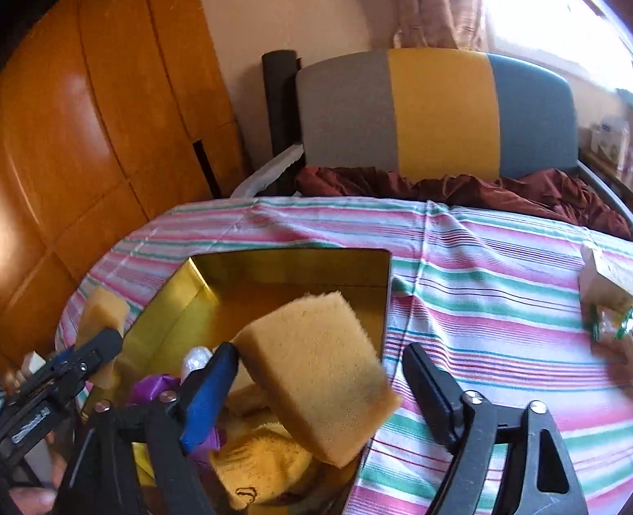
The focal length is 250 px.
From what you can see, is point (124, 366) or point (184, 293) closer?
point (124, 366)

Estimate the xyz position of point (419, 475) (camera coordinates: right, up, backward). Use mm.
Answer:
(72, -149, -113)

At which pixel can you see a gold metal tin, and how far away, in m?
[288, 262], 0.284 m

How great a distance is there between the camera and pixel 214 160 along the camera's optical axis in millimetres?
1121

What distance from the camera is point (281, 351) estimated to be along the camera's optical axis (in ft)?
0.317

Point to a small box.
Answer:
[607, 293]

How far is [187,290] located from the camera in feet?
1.050

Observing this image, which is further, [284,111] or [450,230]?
[284,111]

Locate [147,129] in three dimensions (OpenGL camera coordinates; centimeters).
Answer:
(-68.2, 53.5, -75.3)

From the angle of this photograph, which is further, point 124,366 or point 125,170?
point 125,170

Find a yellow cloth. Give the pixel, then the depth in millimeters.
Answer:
[259,465], 95 millimeters

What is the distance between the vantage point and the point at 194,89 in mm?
924

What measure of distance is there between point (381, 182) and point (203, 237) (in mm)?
381

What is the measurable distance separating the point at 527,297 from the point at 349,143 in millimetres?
827

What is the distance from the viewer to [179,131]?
2.993ft

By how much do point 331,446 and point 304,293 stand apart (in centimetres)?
20.9

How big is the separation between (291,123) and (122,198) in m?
0.764

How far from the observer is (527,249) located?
257 millimetres

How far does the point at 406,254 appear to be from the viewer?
0.972 feet

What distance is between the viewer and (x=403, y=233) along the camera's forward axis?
33.2cm
